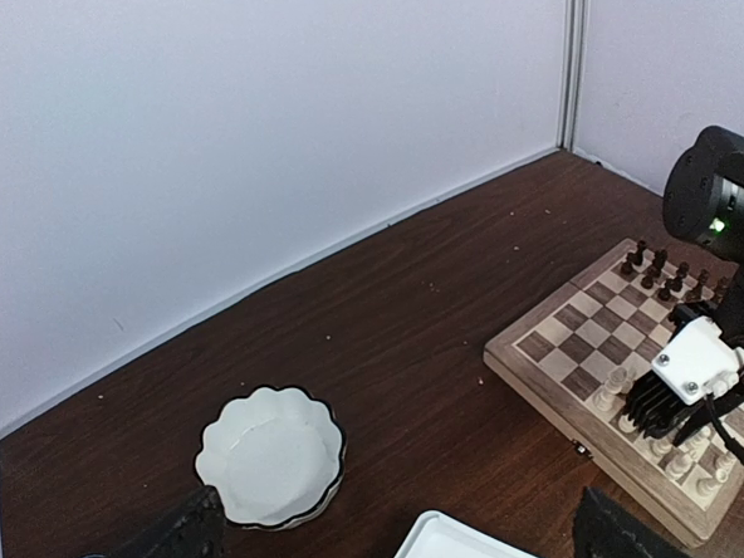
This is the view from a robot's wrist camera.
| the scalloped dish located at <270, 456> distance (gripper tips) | 314 millimetres |
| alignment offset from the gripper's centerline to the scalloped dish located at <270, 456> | left 121 millimetres and down 200 millimetres |
